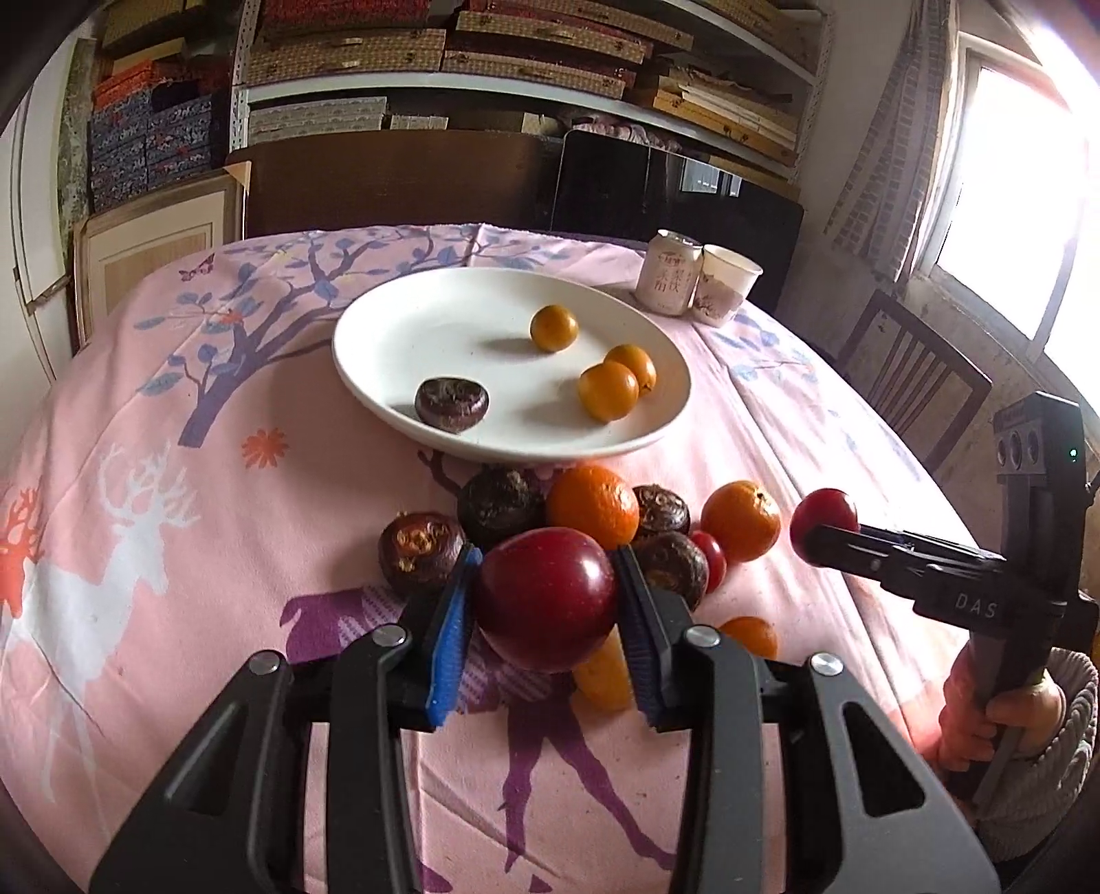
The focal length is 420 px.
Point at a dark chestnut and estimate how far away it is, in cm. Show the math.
Position in the image: (452, 405)
Endpoints: (415, 395), (486, 413)
Apparent span = √((486 − 415)² + (413 − 395)²) = 73 px
Actual span ≈ 4.0 cm
Distance = focal length × actual span ÷ apparent span = 420 × 4.0 ÷ 73 = 23.0 cm
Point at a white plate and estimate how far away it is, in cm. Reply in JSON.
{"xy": [456, 321], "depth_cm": 33.8}
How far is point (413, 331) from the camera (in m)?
0.31
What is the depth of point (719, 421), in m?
0.32
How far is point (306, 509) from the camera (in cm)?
19.3
